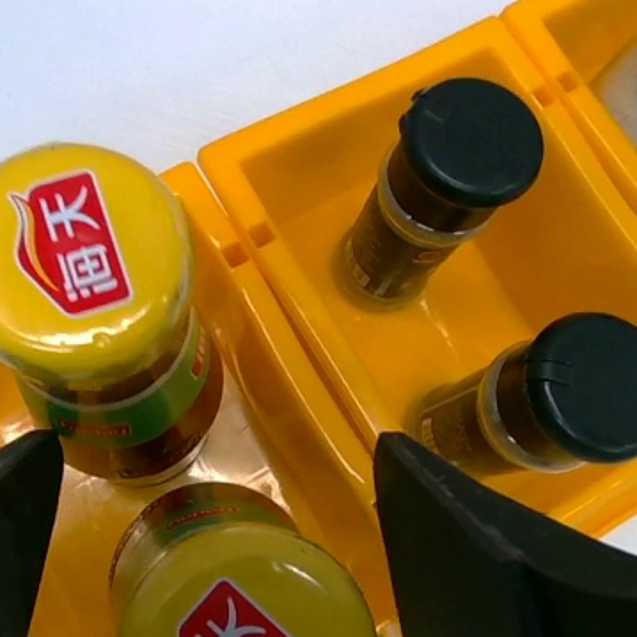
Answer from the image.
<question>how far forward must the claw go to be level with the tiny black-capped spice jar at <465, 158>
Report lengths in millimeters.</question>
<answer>about 87 mm</answer>
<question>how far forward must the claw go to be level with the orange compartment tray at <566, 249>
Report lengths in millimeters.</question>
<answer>about 112 mm</answer>
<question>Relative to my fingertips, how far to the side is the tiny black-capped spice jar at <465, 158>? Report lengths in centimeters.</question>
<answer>6.8 cm right</answer>
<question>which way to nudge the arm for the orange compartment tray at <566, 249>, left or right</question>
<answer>right</answer>
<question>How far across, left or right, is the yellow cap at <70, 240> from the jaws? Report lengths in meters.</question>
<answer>0.017 m left</answer>
